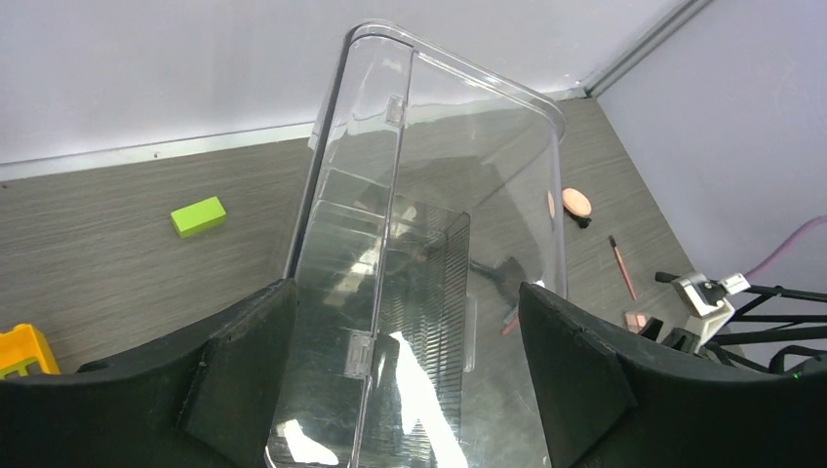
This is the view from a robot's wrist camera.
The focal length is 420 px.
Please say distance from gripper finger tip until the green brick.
15.0 inches.
